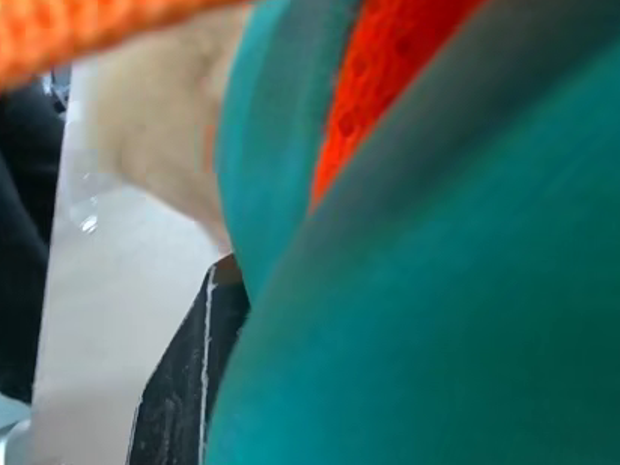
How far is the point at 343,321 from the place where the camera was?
56 millimetres

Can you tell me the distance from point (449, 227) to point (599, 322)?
0.61 inches

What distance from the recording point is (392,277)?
2.13 inches

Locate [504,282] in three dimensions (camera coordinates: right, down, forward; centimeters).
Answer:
(1.6, 0.4, 5.3)

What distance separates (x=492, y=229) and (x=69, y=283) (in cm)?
35.6

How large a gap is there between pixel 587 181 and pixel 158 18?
0.04 m

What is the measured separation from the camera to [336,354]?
0.06 m

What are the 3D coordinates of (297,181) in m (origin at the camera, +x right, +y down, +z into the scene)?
(-0.002, -0.006, 0.074)

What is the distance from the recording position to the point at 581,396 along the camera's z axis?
57mm

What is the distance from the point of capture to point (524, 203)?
0.167ft

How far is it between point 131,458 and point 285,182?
0.04 metres

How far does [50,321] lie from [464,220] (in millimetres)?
343

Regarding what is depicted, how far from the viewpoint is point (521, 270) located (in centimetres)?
5.3

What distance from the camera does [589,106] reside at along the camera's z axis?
48 millimetres

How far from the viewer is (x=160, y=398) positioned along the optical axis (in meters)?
0.07

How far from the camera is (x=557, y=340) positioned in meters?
0.06

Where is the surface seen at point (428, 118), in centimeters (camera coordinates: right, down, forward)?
(1.0, -1.0, 5.4)
